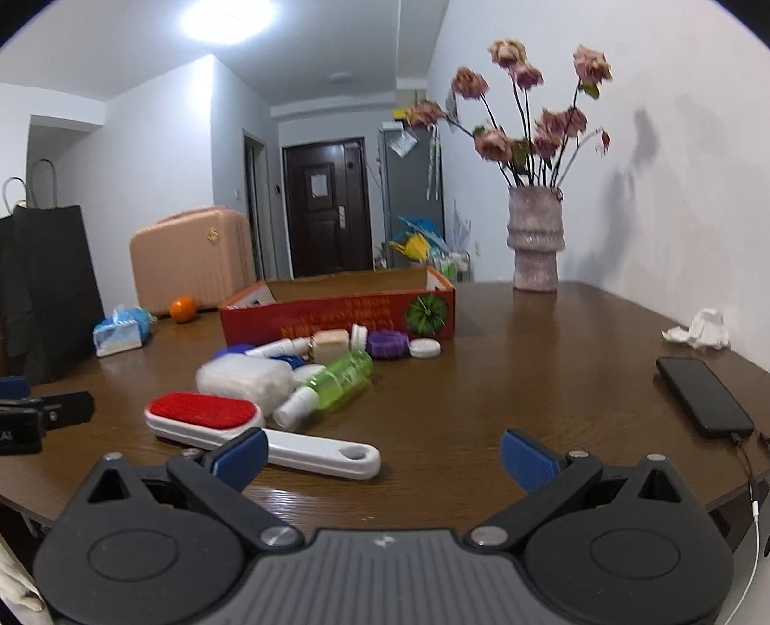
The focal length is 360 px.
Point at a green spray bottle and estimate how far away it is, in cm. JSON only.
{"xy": [336, 379], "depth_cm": 32.6}
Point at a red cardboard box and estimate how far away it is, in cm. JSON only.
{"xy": [336, 313], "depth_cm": 44.3}
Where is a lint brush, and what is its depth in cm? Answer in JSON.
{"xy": [201, 413], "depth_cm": 26.0}
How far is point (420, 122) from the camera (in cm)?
56.6
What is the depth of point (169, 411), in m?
0.27
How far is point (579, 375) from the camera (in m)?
0.34
